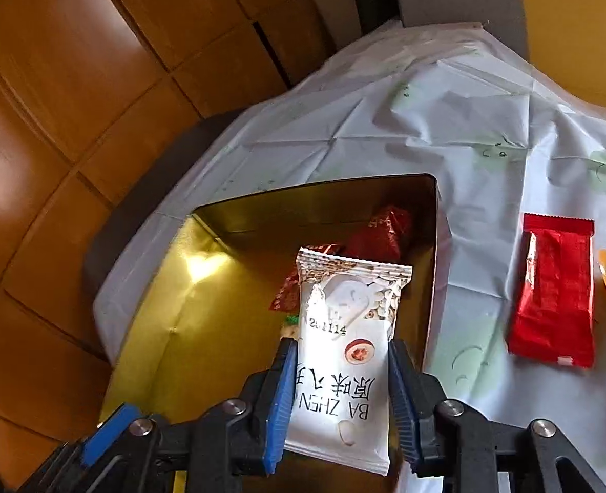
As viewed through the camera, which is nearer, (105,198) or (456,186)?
(456,186)

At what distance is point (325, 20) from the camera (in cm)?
116.6

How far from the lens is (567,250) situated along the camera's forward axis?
16.5cm

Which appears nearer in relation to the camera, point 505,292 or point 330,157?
point 505,292

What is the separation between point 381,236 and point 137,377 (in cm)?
27.8

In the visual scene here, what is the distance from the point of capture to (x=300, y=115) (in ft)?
1.627

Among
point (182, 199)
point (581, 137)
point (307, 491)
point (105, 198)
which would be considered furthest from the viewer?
point (105, 198)

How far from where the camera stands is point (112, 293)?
0.458 meters

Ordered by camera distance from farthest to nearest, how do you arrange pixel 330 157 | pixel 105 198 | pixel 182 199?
pixel 105 198, pixel 182 199, pixel 330 157

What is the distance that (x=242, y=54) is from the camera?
952mm

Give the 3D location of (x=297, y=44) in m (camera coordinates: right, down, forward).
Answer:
(-0.046, -0.827, 1.103)

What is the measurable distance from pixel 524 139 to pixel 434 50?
0.352 metres

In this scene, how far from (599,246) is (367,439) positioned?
0.226 metres

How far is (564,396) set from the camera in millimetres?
126

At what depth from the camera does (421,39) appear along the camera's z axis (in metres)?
0.556

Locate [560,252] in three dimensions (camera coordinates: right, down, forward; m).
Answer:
(0.181, 0.001, 0.169)

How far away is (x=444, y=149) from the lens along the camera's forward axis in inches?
11.55

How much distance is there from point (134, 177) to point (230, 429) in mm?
905

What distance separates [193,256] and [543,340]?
13.78 inches

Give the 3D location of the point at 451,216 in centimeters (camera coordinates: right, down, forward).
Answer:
(12.5, -2.7, 24.5)

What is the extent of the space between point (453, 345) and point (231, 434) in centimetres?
16.5

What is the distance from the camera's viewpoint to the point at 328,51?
1.229m

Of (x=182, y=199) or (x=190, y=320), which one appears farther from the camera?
(x=182, y=199)
